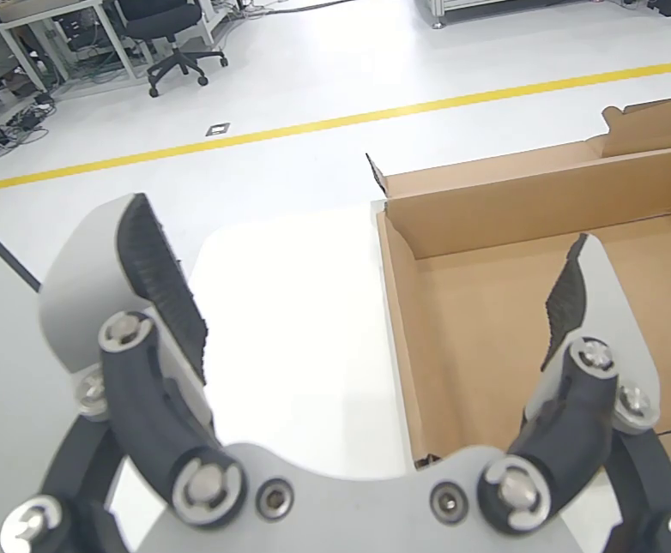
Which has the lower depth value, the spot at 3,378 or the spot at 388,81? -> spot at 3,378
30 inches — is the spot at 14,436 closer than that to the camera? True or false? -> true
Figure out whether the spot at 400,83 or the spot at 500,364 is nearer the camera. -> spot at 500,364
